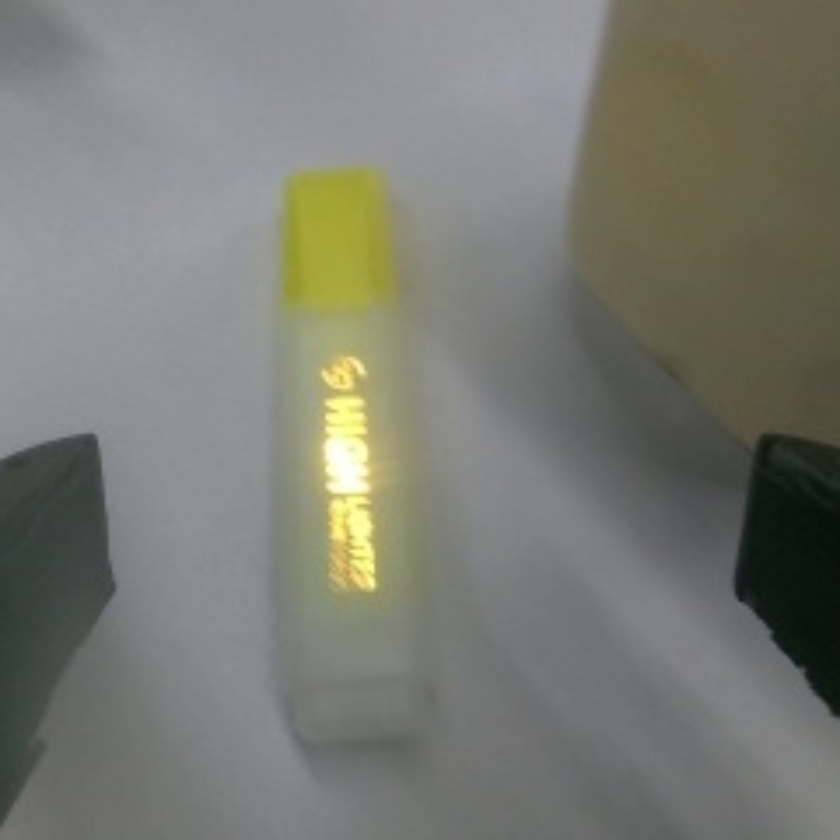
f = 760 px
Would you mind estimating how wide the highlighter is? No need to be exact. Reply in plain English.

I'd put it at 2 cm.

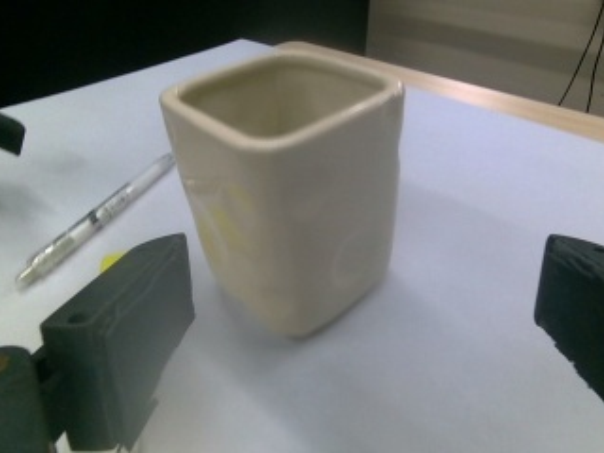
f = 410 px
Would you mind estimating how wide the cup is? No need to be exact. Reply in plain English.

I'd put it at 9 cm.

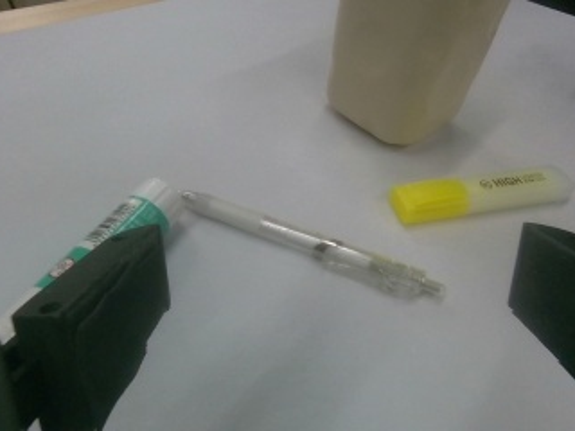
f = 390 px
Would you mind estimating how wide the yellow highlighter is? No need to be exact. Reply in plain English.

I'd put it at 2 cm.

